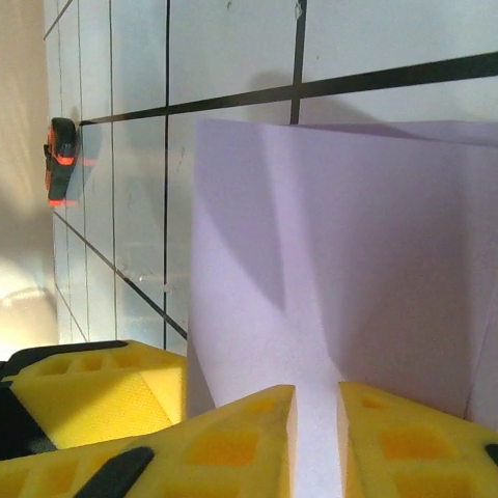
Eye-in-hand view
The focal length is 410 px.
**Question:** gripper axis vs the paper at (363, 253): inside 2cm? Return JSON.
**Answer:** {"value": false}

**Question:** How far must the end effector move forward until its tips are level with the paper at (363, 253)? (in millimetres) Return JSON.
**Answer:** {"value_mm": 18}

